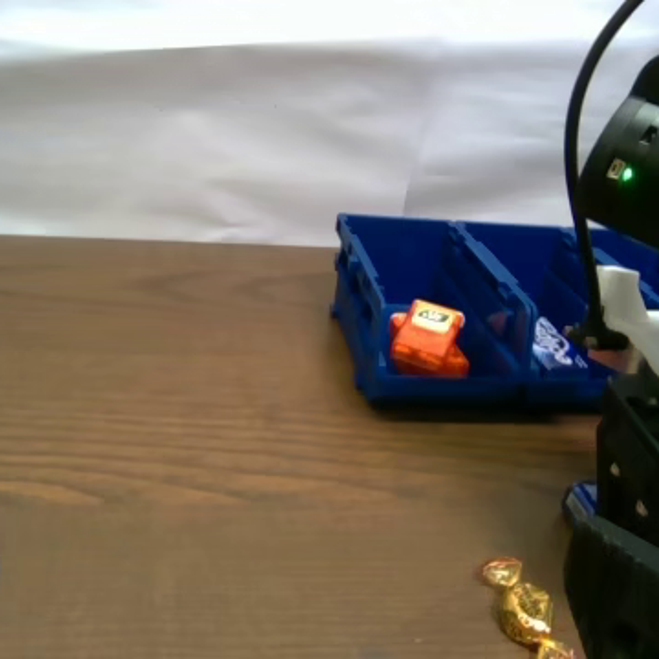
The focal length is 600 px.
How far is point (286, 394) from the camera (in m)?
0.410
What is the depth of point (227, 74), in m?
0.539
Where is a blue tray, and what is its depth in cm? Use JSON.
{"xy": [496, 271], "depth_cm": 41.0}
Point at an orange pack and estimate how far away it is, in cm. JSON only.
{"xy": [423, 350], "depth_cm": 39.5}
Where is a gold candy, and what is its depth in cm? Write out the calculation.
Location: (526, 603)
Edges: (498, 614), (551, 614)
Size in the image = 551 - 498 = 53 px
Real size ≈ 2.3 cm
Depth = focal length × real size / size in the image = 600 × 2.3 / 53 = 26.0 cm
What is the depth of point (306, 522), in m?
0.315
